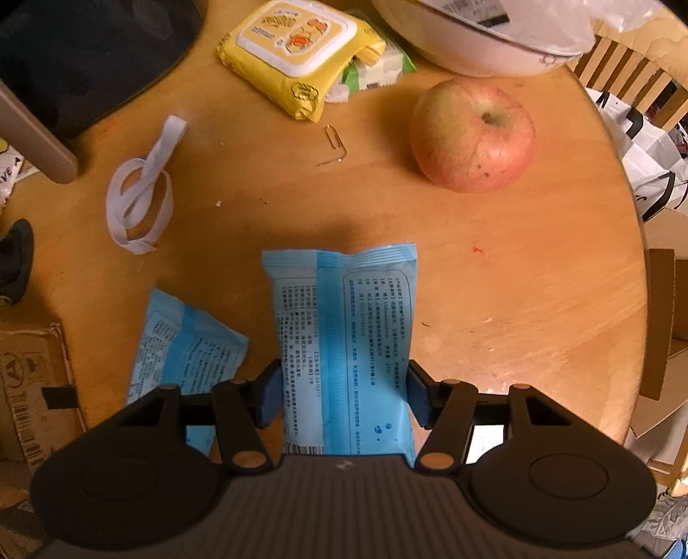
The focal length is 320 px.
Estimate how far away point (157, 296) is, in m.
0.187
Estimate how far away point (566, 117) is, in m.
0.210
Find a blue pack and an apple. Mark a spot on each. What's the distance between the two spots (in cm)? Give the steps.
Blue pack: at (342, 309), depth ≈ 12.8 cm
Apple: at (471, 134), depth ≈ 14.6 cm
Gap across the image ≈ 11.4 cm
Depth gap = 14.6 − 12.8 = 1.8 cm
Distance = √(gap across the image² + depth gap²) = √(11.4² + 1.8²) = 11.5 cm
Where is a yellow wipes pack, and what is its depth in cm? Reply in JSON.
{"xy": [292, 49], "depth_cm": 17.0}
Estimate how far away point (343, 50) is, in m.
0.162
